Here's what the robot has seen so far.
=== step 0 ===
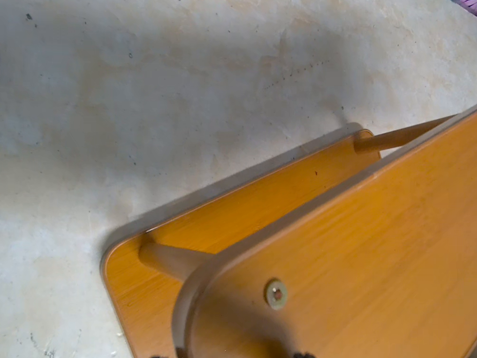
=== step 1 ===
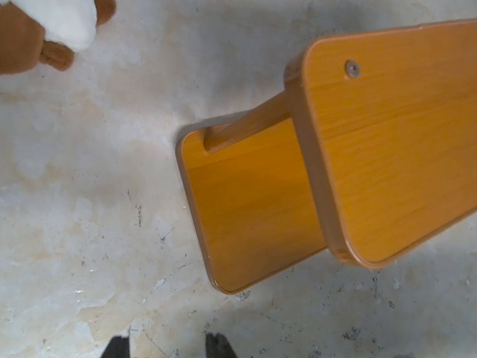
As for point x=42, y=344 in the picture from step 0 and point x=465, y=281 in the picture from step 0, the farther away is point x=42, y=344 in the picture from step 0.
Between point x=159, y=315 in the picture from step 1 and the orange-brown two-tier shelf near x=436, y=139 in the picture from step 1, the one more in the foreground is the orange-brown two-tier shelf near x=436, y=139 in the picture from step 1.
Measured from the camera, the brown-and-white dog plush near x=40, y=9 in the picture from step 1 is 0.172 metres away.
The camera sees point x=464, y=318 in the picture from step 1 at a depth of 0.447 metres.
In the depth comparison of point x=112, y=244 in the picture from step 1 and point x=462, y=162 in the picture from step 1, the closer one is point x=462, y=162 in the picture from step 1.
